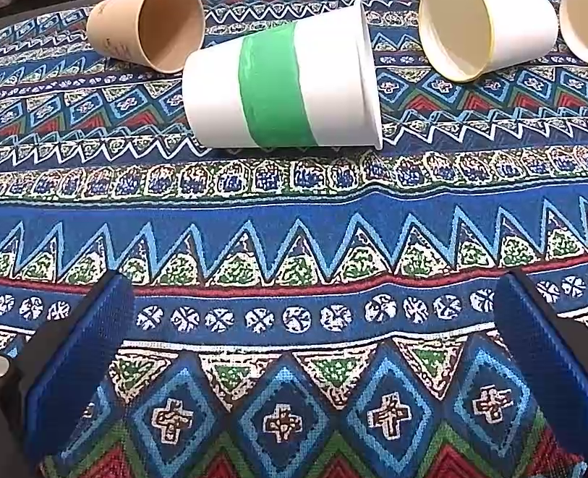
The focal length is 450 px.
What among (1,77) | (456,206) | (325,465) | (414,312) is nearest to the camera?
(325,465)

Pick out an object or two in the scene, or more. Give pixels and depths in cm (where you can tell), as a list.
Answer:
- brown cup [150, 26]: 31.4 cm
- green band [284, 91]
- patterned tablecloth [313, 228]: 19.6 cm

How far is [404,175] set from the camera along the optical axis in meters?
0.216

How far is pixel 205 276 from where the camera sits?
18.1cm

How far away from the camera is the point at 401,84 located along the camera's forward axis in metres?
0.273

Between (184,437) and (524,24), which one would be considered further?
(524,24)

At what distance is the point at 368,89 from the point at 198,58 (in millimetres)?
88

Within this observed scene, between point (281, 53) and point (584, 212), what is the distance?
165 millimetres

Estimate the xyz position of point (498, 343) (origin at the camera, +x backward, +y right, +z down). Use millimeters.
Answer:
(-149, 74, 41)

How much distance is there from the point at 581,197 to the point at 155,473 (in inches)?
8.75

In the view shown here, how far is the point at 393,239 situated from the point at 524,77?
0.188m

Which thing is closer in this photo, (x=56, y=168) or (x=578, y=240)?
(x=578, y=240)

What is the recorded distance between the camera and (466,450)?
0.125 m

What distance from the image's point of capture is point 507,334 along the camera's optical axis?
10.6cm

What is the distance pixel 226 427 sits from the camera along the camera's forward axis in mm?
138

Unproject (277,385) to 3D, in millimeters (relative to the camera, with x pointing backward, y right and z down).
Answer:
(-149, -6, 51)

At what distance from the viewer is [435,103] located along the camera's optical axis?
260 mm

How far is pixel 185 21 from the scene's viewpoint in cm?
31.7
